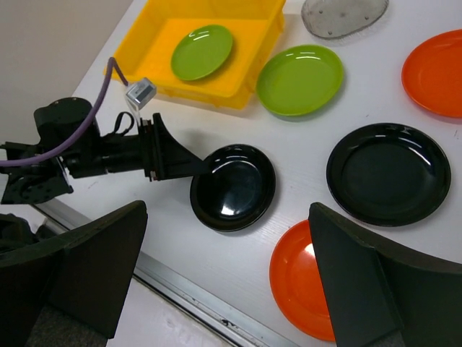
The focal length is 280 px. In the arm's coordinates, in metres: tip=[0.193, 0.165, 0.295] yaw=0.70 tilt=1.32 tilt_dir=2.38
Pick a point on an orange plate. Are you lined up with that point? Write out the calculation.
Orange plate: pixel (297, 290)
Going straight down, the gripper lands at: (314, 264)
Error right in the image ~ -0.026 m
Error up in the image ~ -0.033 m
Image right, in the arm's axes = (cos(yaw), sin(yaw)) = (cos(0.70), sin(0.70)) = (0.765, 0.644)
Image up, in the arm's axes = (-sin(yaw), cos(yaw)) = (-0.644, 0.765)
Move = error right * image right + error up * image up = -0.026 * (0.765, 0.644) + (-0.033) * (-0.644, 0.765) = (0.001, -0.042) m
Target = tip + move = (0.193, 0.165) + (0.001, -0.042) = (0.194, 0.123) m
Length of the move = sqrt(0.001**2 + (-0.042)**2) = 0.042 m
Lined up (within 0.02 m)? 0.042 >= 0.02, so no
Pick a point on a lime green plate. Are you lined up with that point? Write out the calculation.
Lime green plate: pixel (302, 77)
Going straight down, the gripper lands at: (314, 264)
Error right in the image ~ 0.013 m, ignoring height (the point only appears left of the landing spot because of the viewpoint)
Error up in the image ~ 0.318 m
Image right, in the arm's axes = (cos(yaw), sin(yaw)) = (cos(0.70), sin(0.70)) = (0.765, 0.644)
Image up, in the arm's axes = (-sin(yaw), cos(yaw)) = (-0.644, 0.765)
Move = error right * image right + error up * image up = 0.013 * (0.765, 0.644) + 0.318 * (-0.644, 0.765) = (-0.195, 0.252) m
Target = tip + move = (0.193, 0.165) + (-0.195, 0.252) = (-0.002, 0.417) m
Length of the move = sqrt((-0.195)**2 + 0.252**2) = 0.319 m
Lined up (within 0.02 m)? 0.319 >= 0.02, so no
